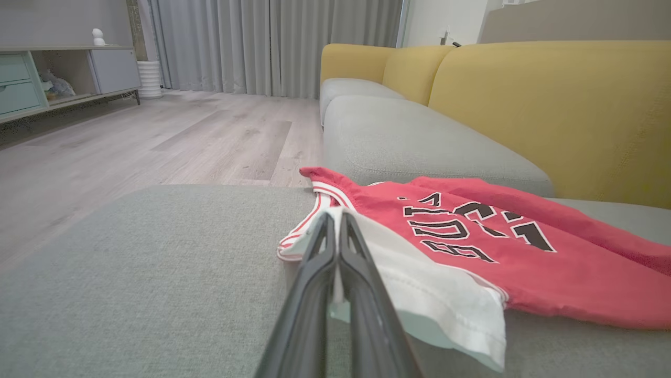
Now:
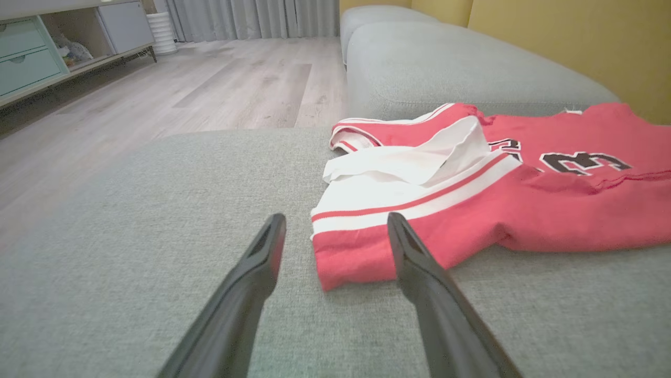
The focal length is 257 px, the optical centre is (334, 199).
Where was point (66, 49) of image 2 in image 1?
[49, 84]
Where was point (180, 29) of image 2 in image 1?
[168, 77]
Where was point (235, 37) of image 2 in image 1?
[221, 89]
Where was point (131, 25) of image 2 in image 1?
[121, 69]
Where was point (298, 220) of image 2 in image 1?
[274, 271]
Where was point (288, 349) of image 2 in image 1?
out of view
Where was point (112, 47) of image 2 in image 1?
[97, 87]
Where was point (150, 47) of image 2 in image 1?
[135, 90]
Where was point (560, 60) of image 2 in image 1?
[501, 139]
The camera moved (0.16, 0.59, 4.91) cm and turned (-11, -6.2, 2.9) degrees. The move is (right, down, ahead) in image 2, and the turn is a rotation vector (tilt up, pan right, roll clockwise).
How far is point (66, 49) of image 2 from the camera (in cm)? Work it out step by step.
Match in image 1: (49, 84)
Lens distortion: too large to triangulate
Depth ~ 157.6 cm
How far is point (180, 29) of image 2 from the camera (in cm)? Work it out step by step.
Match in image 1: (168, 77)
Lens distortion: small
Corrected for the turn = (168, 77) rotated by (11, 6.2, -2.9) degrees = (182, 29)
Disparity in x = 182 - 180 = 2 px, too small to triangulate
Depth ~ 296.3 cm
